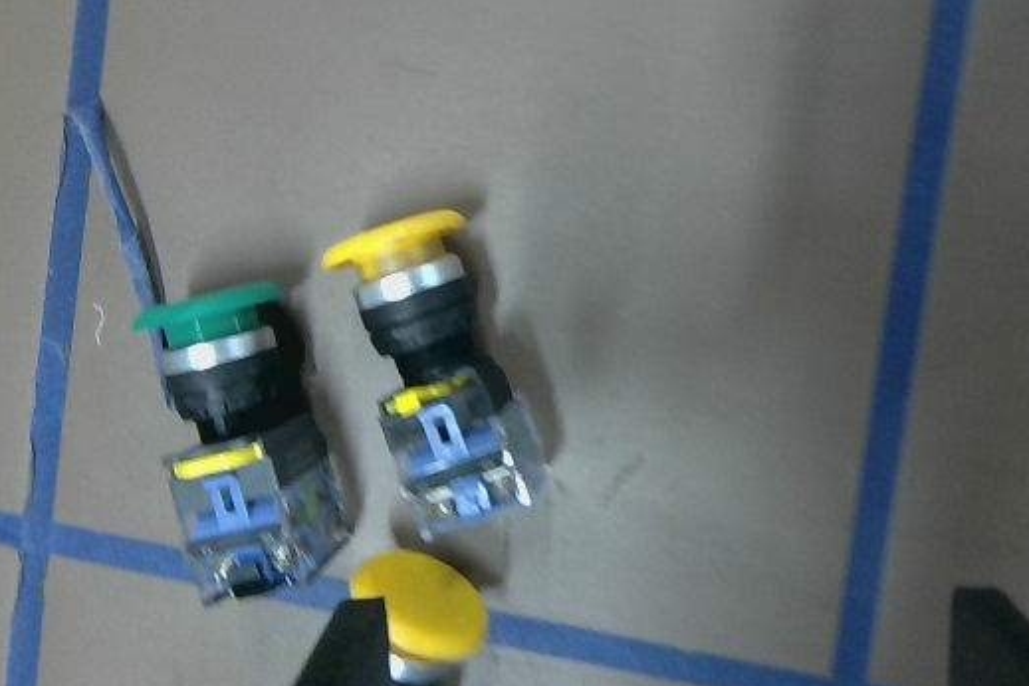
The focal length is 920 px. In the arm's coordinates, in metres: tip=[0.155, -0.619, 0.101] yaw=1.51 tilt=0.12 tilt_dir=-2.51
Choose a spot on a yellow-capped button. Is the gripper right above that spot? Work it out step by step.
Yellow-capped button: pixel (437, 617)
Spot straight below the gripper: (664, 481)
Gap right in the picture ≈ -0.059 m
Gap up in the picture ≈ -0.031 m
Picture right, in the arm's axes = (cos(yaw), sin(yaw)) = (cos(1.51), sin(1.51)) = (0.061, 0.998)
Picture up, in the arm's axes = (-sin(yaw), cos(yaw)) = (-0.998, 0.061)
Move = gap right × picture right + gap up × picture up = -0.059 × (0.061, 0.998) + (-0.031) × (-0.998, 0.061) = (0.027, -0.061) m
Goal = tip + move = (0.155, -0.619) + (0.027, -0.061) = (0.182, -0.680) m
Length of the move = √(0.027² + (-0.061)²) = 0.067 m
Lined up (within 0.02 m)? 0.067 ≥ 0.02, so no
